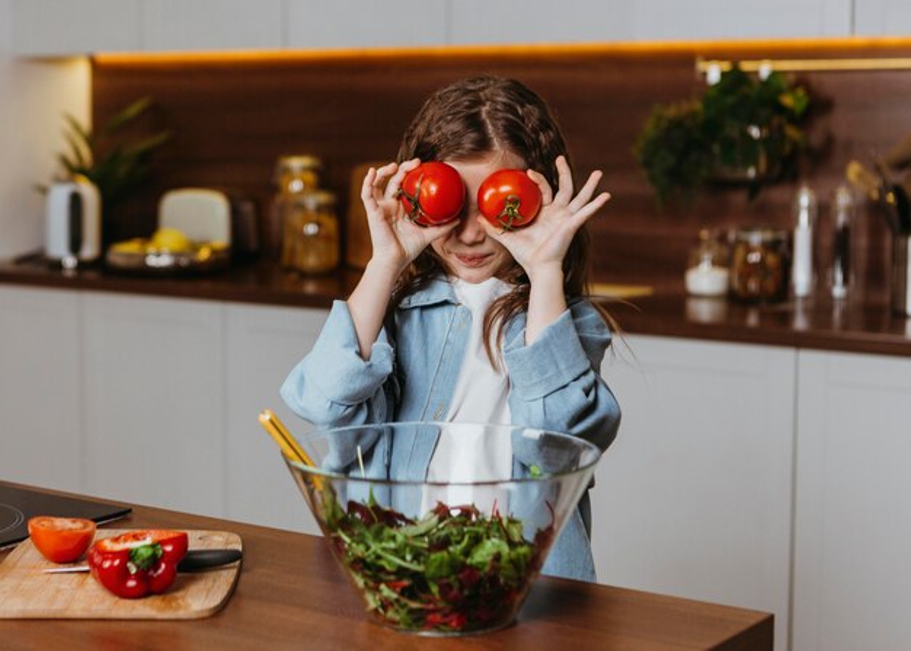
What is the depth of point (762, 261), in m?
3.17
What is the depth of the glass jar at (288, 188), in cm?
390.8
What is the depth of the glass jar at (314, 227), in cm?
377.7
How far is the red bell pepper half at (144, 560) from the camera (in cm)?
139.0
